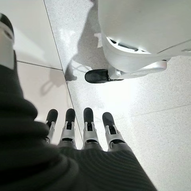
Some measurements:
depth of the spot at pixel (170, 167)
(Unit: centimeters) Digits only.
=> 67.3
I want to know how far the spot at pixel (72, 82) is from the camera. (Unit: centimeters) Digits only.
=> 57.5
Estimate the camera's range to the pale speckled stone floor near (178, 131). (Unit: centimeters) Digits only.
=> 65.5
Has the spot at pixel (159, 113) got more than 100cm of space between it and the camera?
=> Nope
